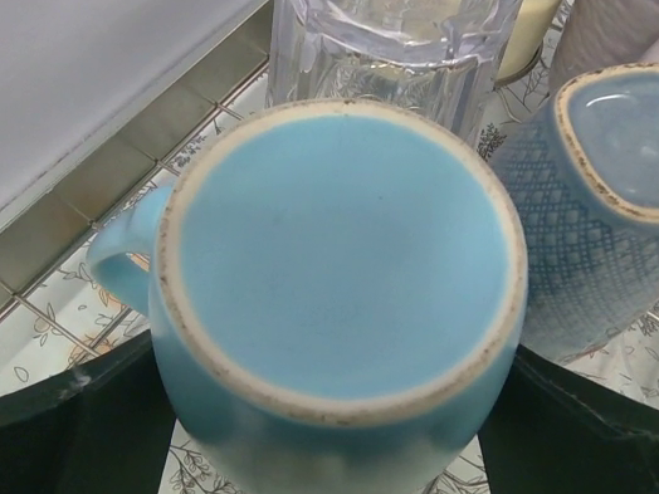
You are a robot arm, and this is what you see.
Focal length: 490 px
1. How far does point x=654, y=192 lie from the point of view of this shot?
Close to 102 millimetres.
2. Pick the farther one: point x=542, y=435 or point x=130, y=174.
Point x=130, y=174.
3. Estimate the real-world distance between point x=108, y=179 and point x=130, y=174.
Approximately 11 millimetres.
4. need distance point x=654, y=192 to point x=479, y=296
~53 millimetres
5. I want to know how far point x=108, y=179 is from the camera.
191 millimetres or so.
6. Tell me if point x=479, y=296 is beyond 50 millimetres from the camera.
Yep
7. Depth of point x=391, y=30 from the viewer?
Looks like 123 millimetres.
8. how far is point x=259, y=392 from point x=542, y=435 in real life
Approximately 56 millimetres.
